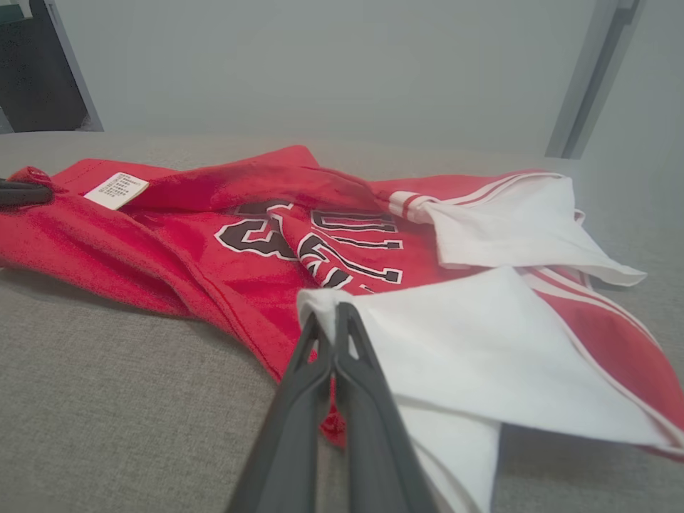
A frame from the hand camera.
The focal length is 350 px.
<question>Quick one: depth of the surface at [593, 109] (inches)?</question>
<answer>Depth: 24.2 in.</answer>
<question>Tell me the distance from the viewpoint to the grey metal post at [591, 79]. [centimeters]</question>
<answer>Depth: 59.0 cm.</answer>
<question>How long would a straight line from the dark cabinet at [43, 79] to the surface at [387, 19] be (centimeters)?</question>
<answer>The distance is about 145.1 cm.</answer>
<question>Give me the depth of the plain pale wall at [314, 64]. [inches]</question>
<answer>It's roughly 25.7 in from the lens.</answer>
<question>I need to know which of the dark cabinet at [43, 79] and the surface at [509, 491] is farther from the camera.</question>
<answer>The dark cabinet at [43, 79] sits farther back.</answer>
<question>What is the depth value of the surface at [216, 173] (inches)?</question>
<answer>9.3 in.</answer>
